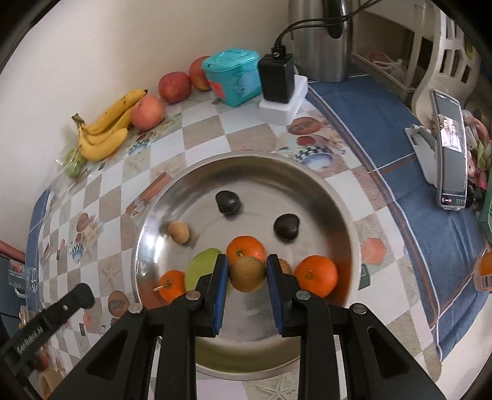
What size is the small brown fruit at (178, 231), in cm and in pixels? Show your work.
Real span ≈ 2.4 cm
Endpoints: (175, 242), (182, 222)
Span in pixels = √((182 - 175)² + (242 - 222)²) = 21 px
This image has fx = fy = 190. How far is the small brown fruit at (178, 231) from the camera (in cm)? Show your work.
Depth = focal length · real span / span in pixels = 190 · 2.4 / 21 = 21.7 cm
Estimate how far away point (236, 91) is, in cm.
26.3
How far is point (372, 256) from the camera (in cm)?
16.4
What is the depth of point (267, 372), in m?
0.117
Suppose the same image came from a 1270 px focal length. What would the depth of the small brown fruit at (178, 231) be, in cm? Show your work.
Depth = focal length · real span / span in pixels = 1270 · 2.4 / 21 = 145.1 cm
